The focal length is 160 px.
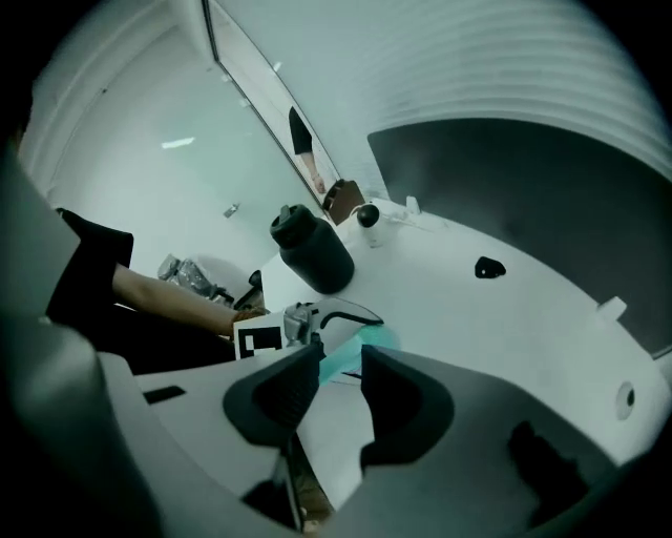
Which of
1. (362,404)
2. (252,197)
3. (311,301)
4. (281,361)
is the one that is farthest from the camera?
(252,197)

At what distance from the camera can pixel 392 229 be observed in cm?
44.7

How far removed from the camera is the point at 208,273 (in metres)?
1.641

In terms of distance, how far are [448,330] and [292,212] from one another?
359mm

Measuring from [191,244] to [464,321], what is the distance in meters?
2.232

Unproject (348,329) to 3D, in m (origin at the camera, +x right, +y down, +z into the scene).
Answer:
(0.022, 0.130, 0.324)

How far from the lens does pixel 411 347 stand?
0.246m

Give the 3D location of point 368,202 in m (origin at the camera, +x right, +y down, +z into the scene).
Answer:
(0.122, -0.265, 0.601)

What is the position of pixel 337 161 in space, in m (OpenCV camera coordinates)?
(0.000, -0.500, 0.656)

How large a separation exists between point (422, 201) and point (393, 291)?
267 mm

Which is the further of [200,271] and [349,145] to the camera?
[200,271]

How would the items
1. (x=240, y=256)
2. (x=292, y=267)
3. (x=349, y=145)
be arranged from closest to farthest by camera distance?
(x=292, y=267)
(x=349, y=145)
(x=240, y=256)

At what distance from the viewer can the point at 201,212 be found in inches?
50.94

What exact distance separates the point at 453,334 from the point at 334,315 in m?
0.204

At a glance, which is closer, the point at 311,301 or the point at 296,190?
the point at 311,301

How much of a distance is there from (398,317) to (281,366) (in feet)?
0.873

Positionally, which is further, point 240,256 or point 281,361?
point 240,256

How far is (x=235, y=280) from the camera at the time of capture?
6.026 feet

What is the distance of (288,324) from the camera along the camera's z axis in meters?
0.188

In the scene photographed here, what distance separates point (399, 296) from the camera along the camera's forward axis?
314 millimetres

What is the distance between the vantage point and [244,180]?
1308 millimetres

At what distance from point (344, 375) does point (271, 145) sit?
1792 mm

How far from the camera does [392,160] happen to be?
358 millimetres
